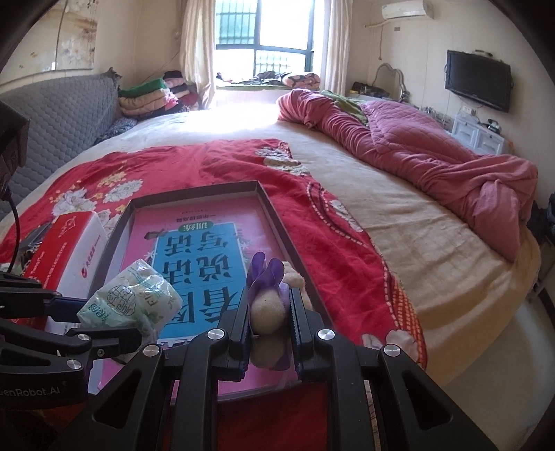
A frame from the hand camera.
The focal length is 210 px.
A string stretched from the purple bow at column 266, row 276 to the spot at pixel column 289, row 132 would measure 83.0 centimeters.
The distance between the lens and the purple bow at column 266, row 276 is 11.0 centimeters.
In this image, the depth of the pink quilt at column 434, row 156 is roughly 46.4 centimeters.
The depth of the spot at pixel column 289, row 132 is 80.4 centimeters.
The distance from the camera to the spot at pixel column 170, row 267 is 23.2 centimeters.
